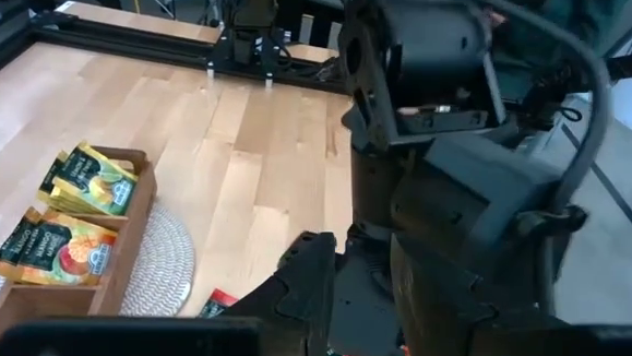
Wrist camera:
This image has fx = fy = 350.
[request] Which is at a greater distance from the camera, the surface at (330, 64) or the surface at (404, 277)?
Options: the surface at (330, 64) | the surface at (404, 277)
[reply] the surface at (330, 64)
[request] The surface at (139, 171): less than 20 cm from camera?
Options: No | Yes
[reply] No
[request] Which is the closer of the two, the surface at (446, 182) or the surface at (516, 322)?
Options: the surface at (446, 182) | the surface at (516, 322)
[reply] the surface at (516, 322)
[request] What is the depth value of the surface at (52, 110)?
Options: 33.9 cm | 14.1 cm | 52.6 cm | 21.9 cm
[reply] 52.6 cm
